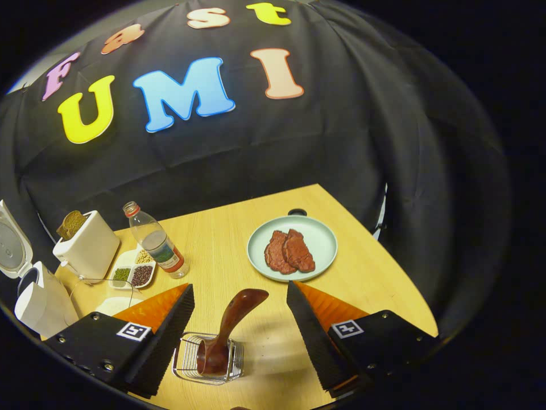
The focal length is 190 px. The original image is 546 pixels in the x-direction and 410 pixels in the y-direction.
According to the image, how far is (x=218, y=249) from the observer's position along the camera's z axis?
449 millimetres

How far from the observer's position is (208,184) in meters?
0.70

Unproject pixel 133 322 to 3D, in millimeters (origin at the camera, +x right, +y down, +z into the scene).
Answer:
(-73, 76, 58)

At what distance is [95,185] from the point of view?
1.688 ft

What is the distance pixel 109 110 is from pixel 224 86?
0.48 m

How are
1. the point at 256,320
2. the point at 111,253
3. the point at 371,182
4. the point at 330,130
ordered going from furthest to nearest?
the point at 371,182 → the point at 330,130 → the point at 111,253 → the point at 256,320

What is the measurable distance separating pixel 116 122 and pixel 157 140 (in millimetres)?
220

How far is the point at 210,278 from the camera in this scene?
364 mm

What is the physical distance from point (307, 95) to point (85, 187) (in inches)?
42.43

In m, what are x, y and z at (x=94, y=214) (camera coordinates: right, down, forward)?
(-0.550, 0.031, 0.368)

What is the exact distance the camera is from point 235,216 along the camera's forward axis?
22.71 inches

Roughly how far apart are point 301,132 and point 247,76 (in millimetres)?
335

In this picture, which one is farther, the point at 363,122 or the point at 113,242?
the point at 363,122

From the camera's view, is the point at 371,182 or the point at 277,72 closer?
the point at 277,72

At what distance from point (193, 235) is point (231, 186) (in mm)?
302

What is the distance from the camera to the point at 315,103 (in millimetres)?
638

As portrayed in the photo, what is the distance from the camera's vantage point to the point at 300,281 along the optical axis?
33.7 centimetres

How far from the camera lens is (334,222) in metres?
0.48

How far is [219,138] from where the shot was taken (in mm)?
628

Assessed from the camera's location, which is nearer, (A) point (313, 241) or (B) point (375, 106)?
(A) point (313, 241)

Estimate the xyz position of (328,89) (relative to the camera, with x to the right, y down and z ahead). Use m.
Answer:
(0.267, -0.550, 0.614)

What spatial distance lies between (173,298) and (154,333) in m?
0.05

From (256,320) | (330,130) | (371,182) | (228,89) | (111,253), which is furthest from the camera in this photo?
(371,182)
